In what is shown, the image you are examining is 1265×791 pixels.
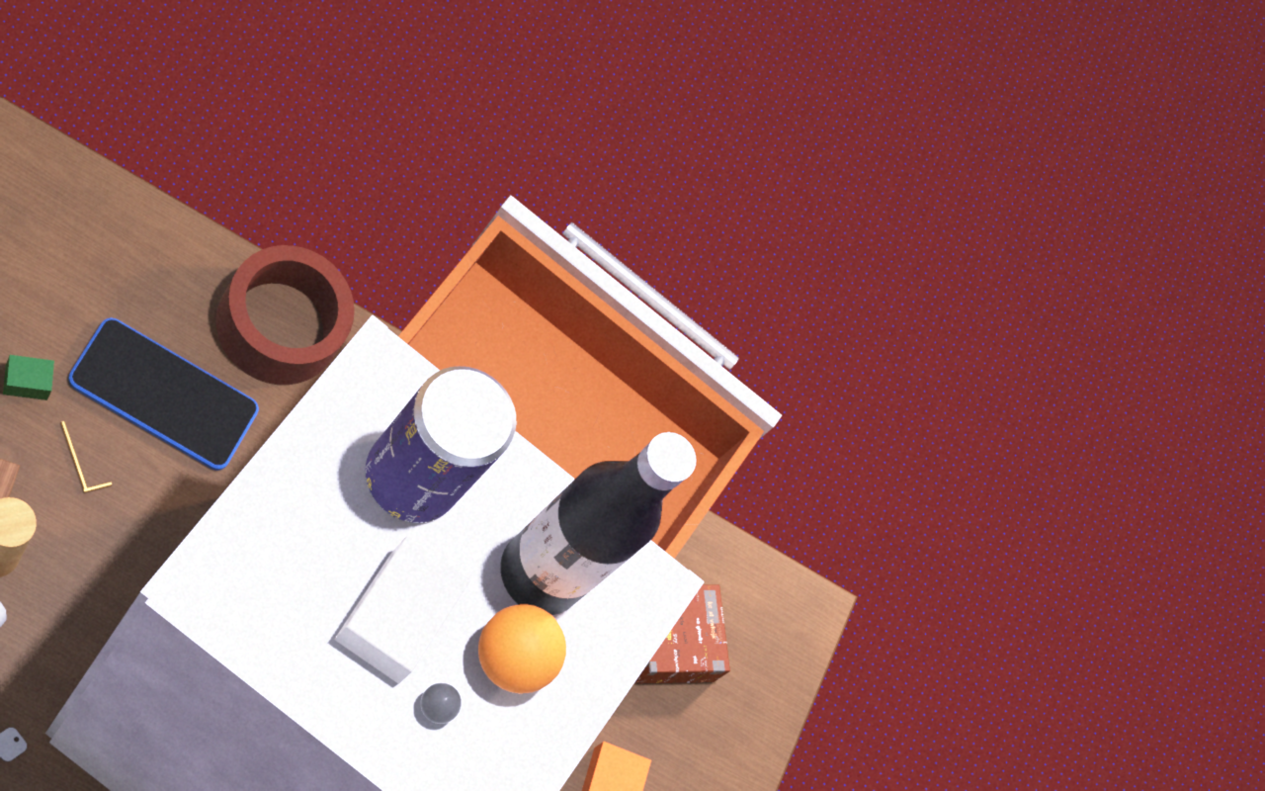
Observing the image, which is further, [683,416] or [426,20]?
[426,20]

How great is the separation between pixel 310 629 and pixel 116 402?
46.4cm

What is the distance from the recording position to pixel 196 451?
2060 mm

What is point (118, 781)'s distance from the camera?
6.310ft

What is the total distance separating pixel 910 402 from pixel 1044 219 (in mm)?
372

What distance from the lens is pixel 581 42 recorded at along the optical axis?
3.413 metres

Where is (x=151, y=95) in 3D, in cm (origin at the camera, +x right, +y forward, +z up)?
(-58.2, 316.3, 36.3)

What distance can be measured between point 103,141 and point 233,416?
3.704 ft

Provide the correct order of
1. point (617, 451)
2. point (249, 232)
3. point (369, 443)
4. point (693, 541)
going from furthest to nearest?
1. point (249, 232)
2. point (693, 541)
3. point (617, 451)
4. point (369, 443)

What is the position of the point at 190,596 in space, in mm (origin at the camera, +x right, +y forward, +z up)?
(-277, 1636, -126)

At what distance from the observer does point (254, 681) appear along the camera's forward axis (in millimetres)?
1632

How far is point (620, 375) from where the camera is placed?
1.897 meters

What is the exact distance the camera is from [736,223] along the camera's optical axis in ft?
11.155

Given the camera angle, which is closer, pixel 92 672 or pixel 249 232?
pixel 92 672

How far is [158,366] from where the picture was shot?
2074 millimetres

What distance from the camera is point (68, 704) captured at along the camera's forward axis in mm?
1866

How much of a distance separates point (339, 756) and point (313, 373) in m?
0.542
